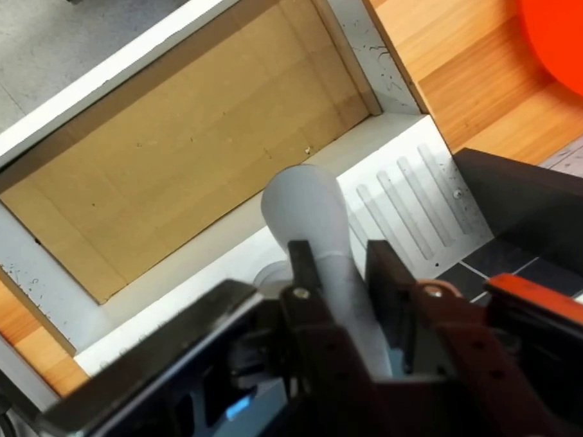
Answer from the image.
depth from camera for the point seen at (306,202)
(Unit: inches)

7.4 in

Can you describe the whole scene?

Dark gripper jaws hold a pale grey, rounded object in front of the camera. Beyond it is a white-framed, open box-like structure with a flat brown bottom and a row of grooves on one white face. Wooden surfaces, a grey floor and part of a bright orange-red object are visible around it.

Do you think the spot at (207,323) or the spot at (103,161) is closer to the camera?

The spot at (207,323)

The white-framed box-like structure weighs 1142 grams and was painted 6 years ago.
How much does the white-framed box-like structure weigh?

It weighs 1142 grams.

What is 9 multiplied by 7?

9 multiplied by 7 is 63.

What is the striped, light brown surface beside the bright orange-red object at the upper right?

It is a wooden surface.

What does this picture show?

A dark gripper holds a smooth grey object with a rounded end above a white-framed, open box-like structure with a brown bottom.

